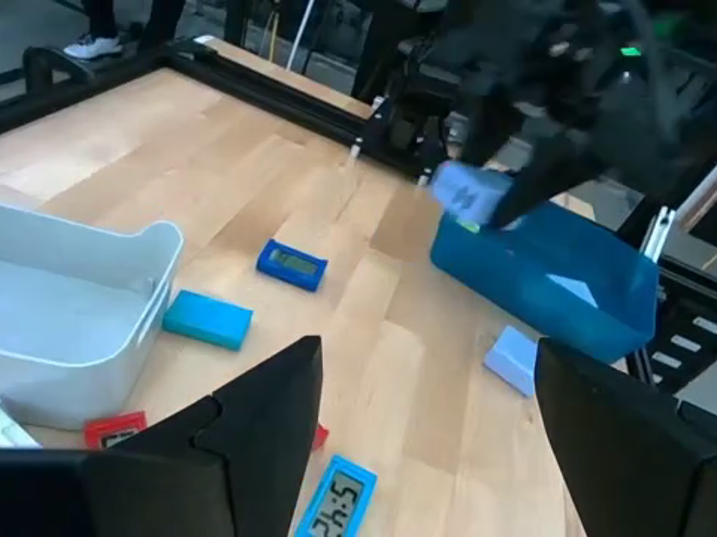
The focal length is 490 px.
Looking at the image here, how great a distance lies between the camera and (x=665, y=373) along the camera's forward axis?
30.13 inches

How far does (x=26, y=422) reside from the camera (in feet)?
1.01

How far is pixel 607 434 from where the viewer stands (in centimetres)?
7.5

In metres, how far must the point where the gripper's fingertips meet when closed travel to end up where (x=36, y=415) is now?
0.29

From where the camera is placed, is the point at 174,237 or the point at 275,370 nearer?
the point at 275,370

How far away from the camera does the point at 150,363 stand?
1.205ft

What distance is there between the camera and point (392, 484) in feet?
1.15

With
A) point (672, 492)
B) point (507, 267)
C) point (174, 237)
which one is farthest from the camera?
point (507, 267)

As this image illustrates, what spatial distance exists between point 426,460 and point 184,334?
215mm

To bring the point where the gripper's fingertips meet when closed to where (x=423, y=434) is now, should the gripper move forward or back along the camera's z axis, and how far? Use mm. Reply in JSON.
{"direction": "forward", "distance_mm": 280}

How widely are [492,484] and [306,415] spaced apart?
0.34 m

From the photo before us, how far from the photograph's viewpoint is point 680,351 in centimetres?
73.3

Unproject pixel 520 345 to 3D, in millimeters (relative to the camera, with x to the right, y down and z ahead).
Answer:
(159, 75, 464)

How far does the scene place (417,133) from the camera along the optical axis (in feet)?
2.32

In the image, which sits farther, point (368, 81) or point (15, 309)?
point (368, 81)

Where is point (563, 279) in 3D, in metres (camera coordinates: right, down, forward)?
(0.249, 0.014, 0.573)

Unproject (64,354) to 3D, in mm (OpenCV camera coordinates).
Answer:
(-208, 61, 350)

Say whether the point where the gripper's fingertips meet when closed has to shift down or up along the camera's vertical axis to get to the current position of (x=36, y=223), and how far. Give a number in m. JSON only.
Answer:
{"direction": "up", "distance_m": 0.054}

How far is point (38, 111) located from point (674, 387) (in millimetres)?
976

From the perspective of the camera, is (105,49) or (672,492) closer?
(672,492)

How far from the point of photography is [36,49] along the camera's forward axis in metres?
0.58

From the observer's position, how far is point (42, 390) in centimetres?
27.7

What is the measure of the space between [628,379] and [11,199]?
0.52 m

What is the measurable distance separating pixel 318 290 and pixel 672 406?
0.42 metres

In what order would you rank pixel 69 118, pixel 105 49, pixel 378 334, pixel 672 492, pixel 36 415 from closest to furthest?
pixel 672 492
pixel 36 415
pixel 378 334
pixel 69 118
pixel 105 49

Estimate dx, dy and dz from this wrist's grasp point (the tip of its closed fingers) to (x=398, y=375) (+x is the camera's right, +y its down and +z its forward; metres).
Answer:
(0.020, 0.075, 0.320)

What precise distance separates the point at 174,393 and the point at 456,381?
24.2 centimetres
